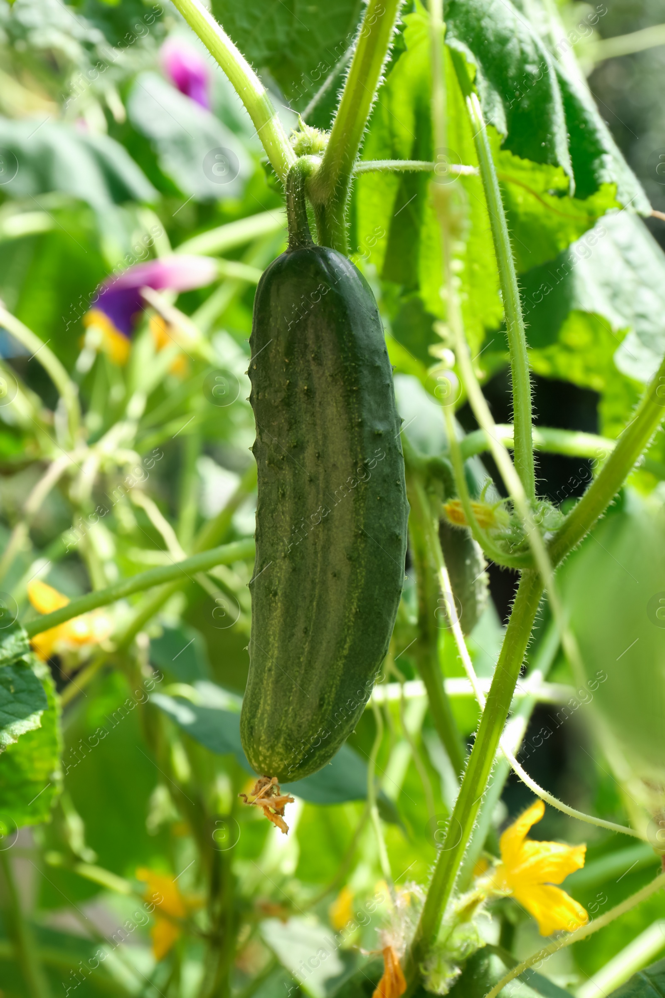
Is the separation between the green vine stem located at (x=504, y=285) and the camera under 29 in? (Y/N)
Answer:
Y.
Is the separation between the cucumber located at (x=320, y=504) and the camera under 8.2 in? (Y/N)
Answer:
N.
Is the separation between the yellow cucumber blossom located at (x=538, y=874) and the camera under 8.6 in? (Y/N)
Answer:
N.
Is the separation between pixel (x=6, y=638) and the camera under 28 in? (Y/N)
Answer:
Y.
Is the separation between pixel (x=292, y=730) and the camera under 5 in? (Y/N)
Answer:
N.
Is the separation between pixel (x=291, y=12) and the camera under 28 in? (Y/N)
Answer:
Y.
